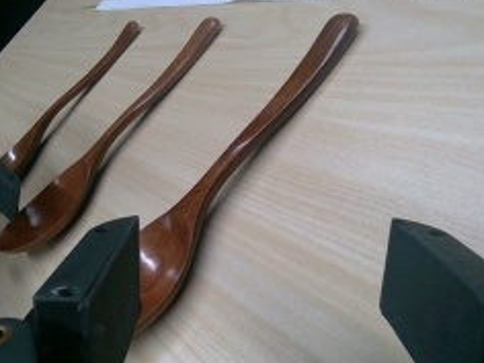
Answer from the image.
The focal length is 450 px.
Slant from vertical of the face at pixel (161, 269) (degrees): 82
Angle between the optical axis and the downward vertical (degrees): 49
